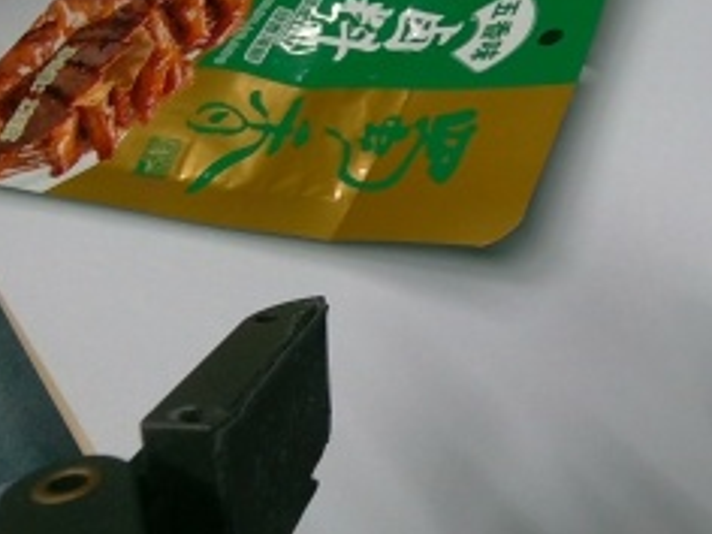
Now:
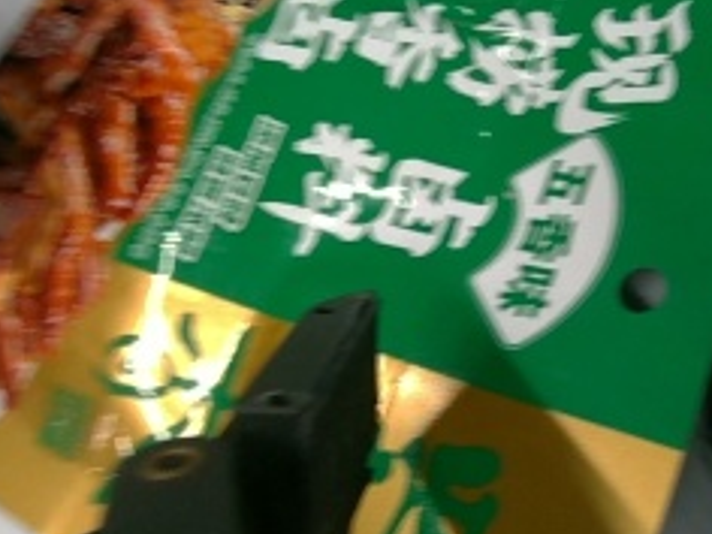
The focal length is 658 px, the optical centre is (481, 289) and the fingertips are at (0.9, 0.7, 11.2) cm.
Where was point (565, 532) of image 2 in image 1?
[515, 128]
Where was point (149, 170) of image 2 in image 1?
[221, 24]
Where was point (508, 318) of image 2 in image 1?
[476, 62]
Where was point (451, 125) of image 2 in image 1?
out of view
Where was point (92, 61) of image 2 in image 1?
out of view
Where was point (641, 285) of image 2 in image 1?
[550, 36]
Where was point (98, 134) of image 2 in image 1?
[180, 10]
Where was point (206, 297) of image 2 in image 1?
[269, 82]
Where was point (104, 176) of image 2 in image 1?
[186, 29]
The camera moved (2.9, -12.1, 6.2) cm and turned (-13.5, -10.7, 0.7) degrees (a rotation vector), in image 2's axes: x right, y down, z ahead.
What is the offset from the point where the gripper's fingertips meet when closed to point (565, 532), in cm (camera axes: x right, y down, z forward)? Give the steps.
In image 1: (515, 128)
Lens distortion: small
Corrected for the turn = (515, 128) rotated by (13.5, 10.7, -0.7) degrees = (648, -59)
Shift in y = -59 − 532 = -591 px
Pixels from centre = -59 − 289 = -348 px
Depth = (focal length × move down − pixels from centre × move ahead) ÷ shift = (658 × (-12.1) − (-348) × 6.2) ÷ (-591) = (-7961.8 − (-2157.6)) ÷ (-591) = -5804.2 ÷ (-591) = 9.8 cm
Right of the camera = (x − centre x) × depth ÷ focal length = (565 − 481) × 9.8 ÷ 658 = 1.3 cm
Down from the camera = (y − centre y) × depth ÷ focal length = (532 − 289) × 9.8 ÷ 658 = 3.6 cm
From the fingertips = (right, down, depth) − fingertips = (1.3, 3.6, 9.8) − (0.9, 0.7, 11.2) = (0.4, 2.9, -1.4) cm
Is that point where the fingertips would close? no
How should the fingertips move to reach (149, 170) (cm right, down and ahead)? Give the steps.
In image 1: (221, 24)
Lens distortion: small
Corrected for the turn = (221, 24) rotated by (13.5, 10.7, -0.7) degrees = (327, -153)
Shift in y = -153 − 170 = -323 px
Pixels from centre = -153 − 289 = -442 px
Depth = (focal length × move down − pixels from centre × move ahead) ÷ shift = (658 × (-12.1) − (-442) × 6.2) ÷ (-323) = (-7961.8 − (-2740.4)) ÷ (-323) = -5221.4 ÷ (-323) = 16.2 cm
Right of the camera = (x − centre x) × depth ÷ focal length = (149 − 481) × 16.2 ÷ 658 = -8.2 cm
Down from the camera = (y − centre y) × depth ÷ focal length = (170 − 289) × 16.2 ÷ 658 = -2.9 cm
From the fingertips = (right, down, depth) − fingertips = (-8.2, -2.9, 16.2) − (0.9, 0.7, 11.2) = (-9.1, -3.6, 5.0) cm
Is that point where the fingertips would close? no
